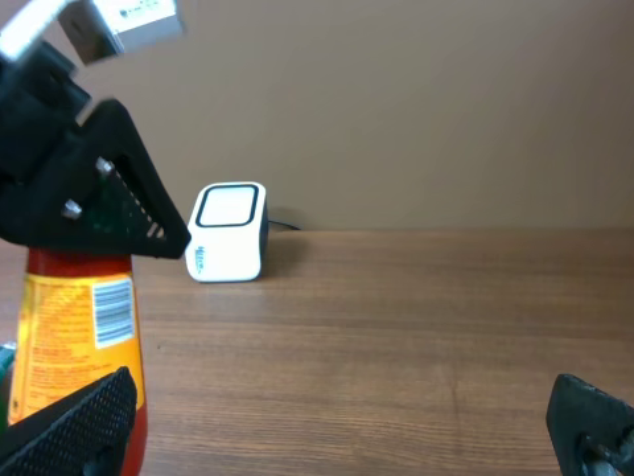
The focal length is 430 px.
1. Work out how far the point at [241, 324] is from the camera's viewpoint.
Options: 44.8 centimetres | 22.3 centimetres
44.8 centimetres
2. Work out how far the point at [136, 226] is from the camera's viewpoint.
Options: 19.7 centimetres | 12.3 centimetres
19.7 centimetres
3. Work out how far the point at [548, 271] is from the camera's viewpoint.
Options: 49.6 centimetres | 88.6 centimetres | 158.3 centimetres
49.6 centimetres
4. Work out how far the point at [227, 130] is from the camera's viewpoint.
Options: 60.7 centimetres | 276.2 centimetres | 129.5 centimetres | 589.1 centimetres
60.7 centimetres
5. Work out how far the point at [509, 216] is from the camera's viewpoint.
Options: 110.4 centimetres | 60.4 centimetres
60.4 centimetres
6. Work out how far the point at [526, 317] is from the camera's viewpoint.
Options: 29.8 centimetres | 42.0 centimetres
42.0 centimetres
